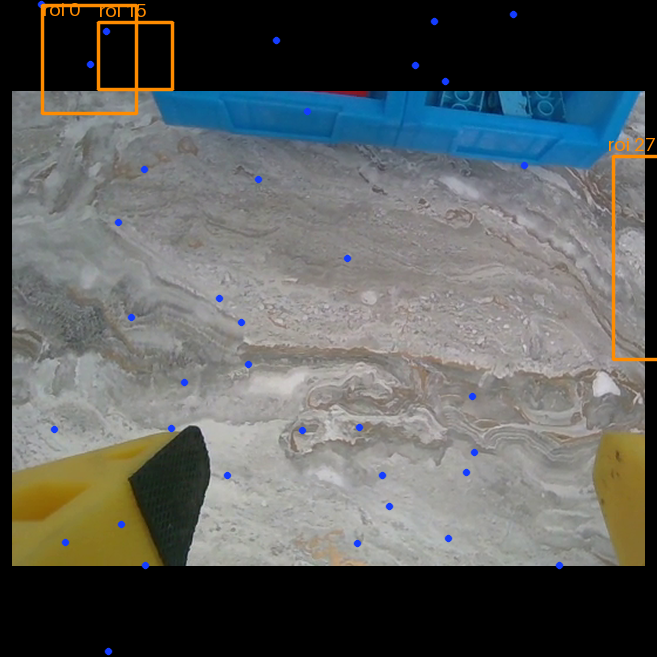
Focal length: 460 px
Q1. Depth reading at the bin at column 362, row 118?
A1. About 29.4 centimetres from the camera.

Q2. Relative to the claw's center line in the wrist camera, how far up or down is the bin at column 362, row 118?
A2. A correction of 4.1 centimetres up.

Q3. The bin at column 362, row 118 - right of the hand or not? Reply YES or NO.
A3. NO

